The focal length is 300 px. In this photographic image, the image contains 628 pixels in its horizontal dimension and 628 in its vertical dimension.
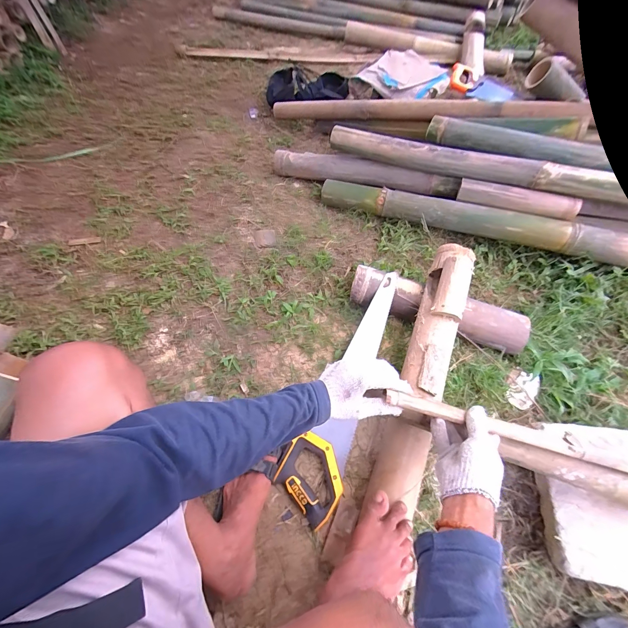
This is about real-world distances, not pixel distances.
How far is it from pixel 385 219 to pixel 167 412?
0.84 meters

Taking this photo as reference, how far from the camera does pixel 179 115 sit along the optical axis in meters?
1.35

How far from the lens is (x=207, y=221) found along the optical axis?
993 millimetres

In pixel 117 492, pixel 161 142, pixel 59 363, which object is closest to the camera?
pixel 117 492

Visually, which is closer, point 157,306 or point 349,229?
point 157,306

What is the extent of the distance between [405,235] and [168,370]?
2.594ft

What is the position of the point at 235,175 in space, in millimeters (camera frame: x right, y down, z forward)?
(-301, -531, 1148)

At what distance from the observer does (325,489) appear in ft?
2.05

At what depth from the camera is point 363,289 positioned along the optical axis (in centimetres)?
77.1

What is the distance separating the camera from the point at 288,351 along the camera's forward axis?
792 mm

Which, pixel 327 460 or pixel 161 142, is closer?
pixel 327 460

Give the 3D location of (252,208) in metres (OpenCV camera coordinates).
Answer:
(-0.212, -0.365, 1.029)

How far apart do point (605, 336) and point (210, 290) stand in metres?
1.05

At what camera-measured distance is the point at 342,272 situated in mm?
914

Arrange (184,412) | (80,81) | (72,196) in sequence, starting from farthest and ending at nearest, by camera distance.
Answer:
1. (80,81)
2. (72,196)
3. (184,412)

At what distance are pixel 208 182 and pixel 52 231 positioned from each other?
515 millimetres

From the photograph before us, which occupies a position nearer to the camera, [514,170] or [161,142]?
[514,170]

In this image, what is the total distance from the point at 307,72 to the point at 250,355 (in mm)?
1519

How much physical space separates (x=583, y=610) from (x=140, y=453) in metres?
0.76

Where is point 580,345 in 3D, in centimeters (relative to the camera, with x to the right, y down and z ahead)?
(67.8, 8.0, 76.1)

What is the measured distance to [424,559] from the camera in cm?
35.3

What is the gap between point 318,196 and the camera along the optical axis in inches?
40.97

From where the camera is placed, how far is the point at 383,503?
51.0 centimetres
